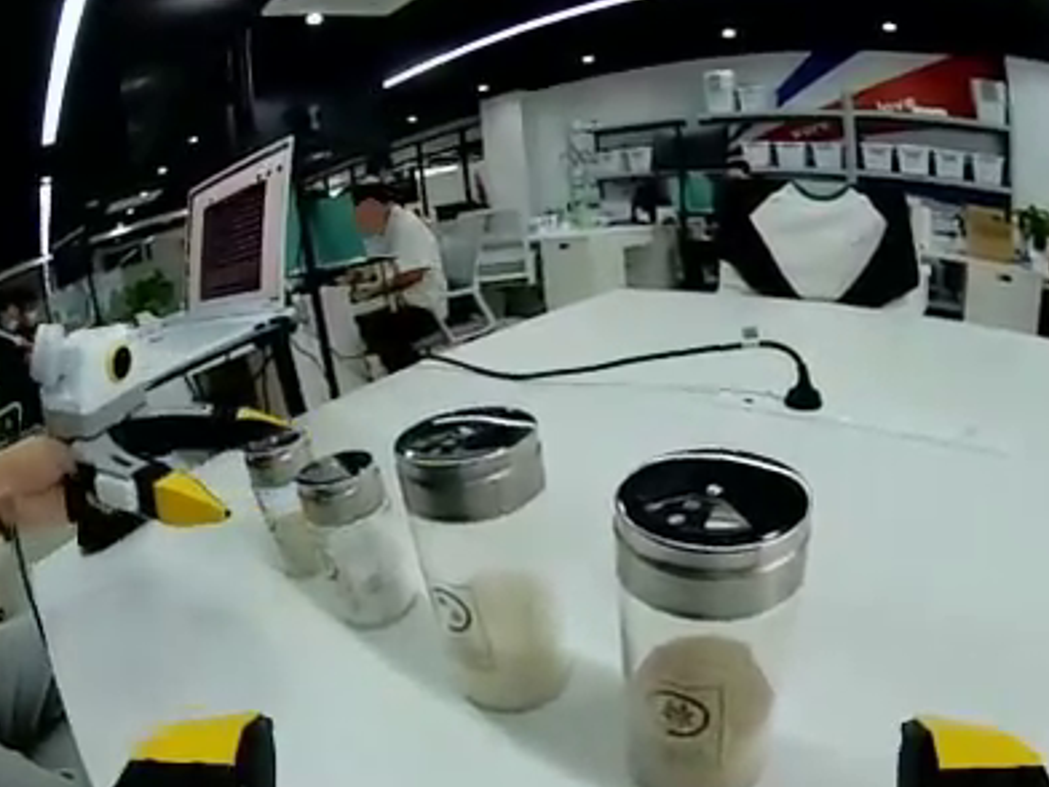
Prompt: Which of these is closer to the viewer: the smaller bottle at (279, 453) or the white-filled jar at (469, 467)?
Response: the white-filled jar

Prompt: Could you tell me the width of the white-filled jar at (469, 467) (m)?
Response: 0.05 m

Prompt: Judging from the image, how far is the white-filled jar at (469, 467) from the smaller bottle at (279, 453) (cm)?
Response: 18 cm

